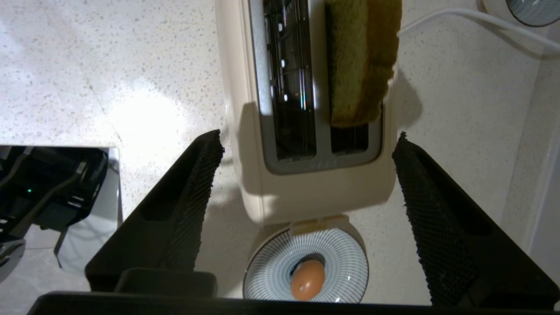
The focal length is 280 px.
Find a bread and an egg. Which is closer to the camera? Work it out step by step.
Bread: pixel (362, 20), depth ≈ 15.4 cm
Egg: pixel (308, 277), depth ≈ 39.0 cm
Compare the depths: 15.4 < 39.0
Answer: bread
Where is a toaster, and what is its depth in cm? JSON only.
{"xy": [316, 169], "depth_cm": 20.3}
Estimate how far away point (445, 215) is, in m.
0.085
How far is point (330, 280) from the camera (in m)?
0.415
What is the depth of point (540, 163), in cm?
44.1
